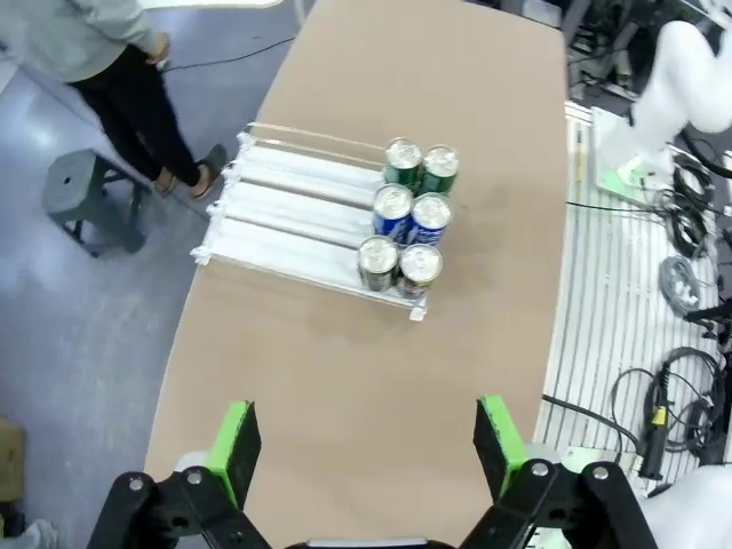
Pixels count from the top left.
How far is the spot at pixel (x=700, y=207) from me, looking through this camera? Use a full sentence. Looking through the camera, the spot at pixel (x=700, y=207) is about 812 millimetres away.
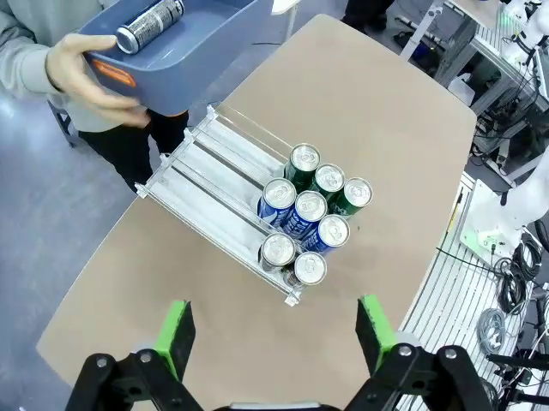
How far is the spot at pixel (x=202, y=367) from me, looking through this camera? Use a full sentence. Looking through the camera, the spot at pixel (x=202, y=367) is about 508 millimetres away.
